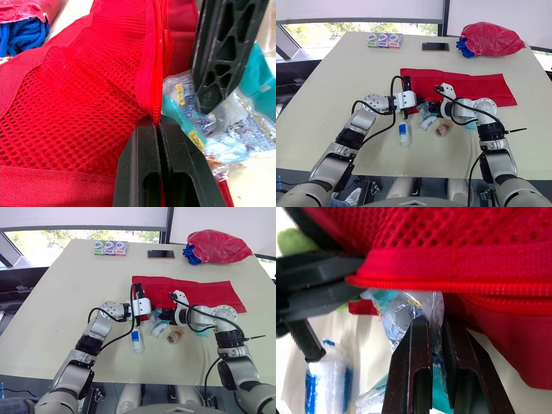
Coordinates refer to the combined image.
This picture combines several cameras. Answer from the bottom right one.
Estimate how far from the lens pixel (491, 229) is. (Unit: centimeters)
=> 5.6
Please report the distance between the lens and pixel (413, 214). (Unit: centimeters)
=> 6.5
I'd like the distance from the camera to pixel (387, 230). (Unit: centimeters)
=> 6.5
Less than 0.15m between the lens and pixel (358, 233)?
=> Yep.
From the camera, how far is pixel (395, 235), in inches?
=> 2.5
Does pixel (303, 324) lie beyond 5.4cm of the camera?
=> Yep.
